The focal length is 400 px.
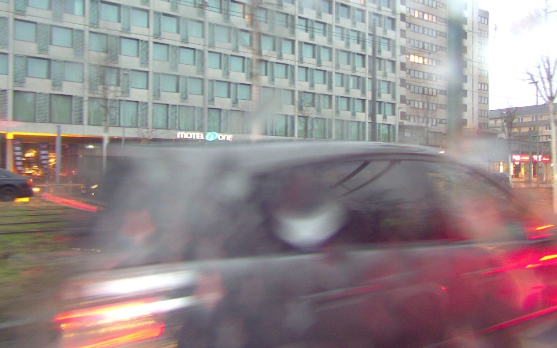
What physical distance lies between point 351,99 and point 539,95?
4024 centimetres

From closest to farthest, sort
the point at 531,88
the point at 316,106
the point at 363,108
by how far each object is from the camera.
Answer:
the point at 531,88 → the point at 316,106 → the point at 363,108

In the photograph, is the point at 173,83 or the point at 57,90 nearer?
the point at 57,90

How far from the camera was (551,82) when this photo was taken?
39.9 ft

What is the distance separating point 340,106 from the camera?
51.0 m

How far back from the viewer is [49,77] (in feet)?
105

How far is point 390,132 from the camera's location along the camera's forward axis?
5648cm

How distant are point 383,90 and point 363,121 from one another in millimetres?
5774

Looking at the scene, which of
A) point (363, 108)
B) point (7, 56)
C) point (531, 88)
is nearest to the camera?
point (531, 88)

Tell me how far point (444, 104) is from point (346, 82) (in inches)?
1727

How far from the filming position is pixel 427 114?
26.7 metres

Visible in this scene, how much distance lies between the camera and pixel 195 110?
39.6 meters

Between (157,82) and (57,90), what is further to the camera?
(157,82)

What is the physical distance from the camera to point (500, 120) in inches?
1310

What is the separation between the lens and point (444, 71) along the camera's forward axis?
29.9 ft

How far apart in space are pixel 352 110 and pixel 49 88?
35.2 metres

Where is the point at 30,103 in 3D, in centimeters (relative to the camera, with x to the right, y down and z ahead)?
(-2060, -557, 3130)

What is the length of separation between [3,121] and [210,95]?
61.4ft

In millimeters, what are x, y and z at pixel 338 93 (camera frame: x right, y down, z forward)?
(7351, -9659, 50942)

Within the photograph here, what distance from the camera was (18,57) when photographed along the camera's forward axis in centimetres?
3046

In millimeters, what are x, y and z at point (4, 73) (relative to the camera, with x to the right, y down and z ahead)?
(-21881, -7702, 29850)

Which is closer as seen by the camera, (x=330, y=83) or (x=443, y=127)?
(x=443, y=127)

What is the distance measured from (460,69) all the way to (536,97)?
15.3ft
